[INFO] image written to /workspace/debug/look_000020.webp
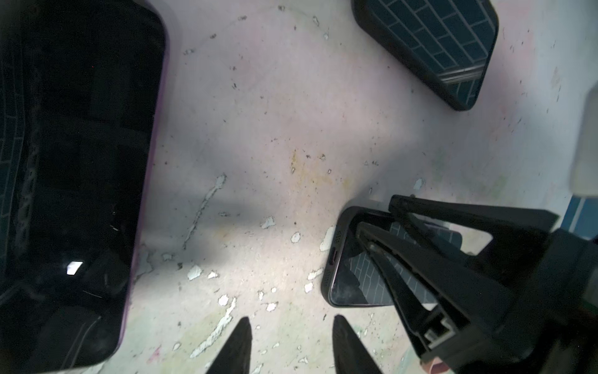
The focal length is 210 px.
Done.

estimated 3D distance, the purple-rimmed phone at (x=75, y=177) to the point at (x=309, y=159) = 111 millimetres
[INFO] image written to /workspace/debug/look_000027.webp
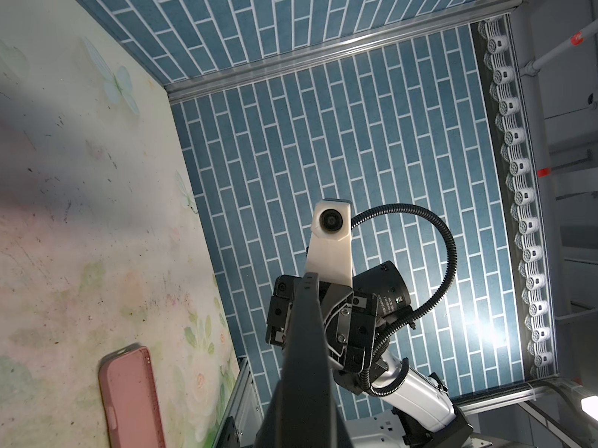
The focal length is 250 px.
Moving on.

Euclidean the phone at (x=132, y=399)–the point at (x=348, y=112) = 730 millimetres
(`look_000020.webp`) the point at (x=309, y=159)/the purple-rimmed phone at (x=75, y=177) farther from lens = the point at (x=309, y=159)
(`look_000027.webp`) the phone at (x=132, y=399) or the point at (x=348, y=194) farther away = the point at (x=348, y=194)
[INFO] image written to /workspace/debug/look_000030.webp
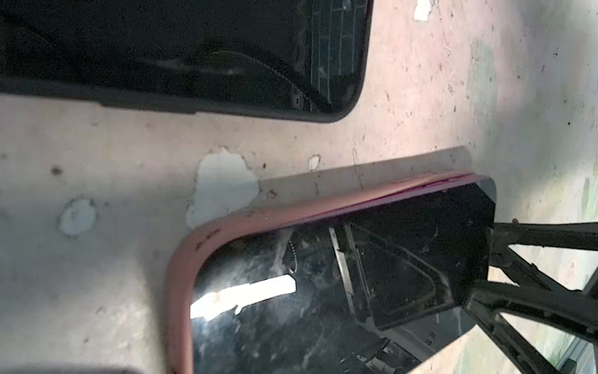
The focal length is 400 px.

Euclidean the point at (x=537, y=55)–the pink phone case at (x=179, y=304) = 243 millimetres
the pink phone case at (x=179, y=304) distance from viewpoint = 99 millimetres
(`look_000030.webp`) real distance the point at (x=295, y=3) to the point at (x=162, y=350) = 86 millimetres
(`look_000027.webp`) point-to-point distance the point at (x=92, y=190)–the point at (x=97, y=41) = 254 millimetres
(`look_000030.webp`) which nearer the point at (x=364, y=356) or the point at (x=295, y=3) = the point at (x=295, y=3)
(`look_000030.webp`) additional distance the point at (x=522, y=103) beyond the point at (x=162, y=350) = 122 millimetres
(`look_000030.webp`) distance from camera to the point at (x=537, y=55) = 230 millimetres
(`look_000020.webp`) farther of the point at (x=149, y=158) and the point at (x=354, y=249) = the point at (x=354, y=249)
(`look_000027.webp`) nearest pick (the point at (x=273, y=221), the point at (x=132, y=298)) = the point at (x=132, y=298)
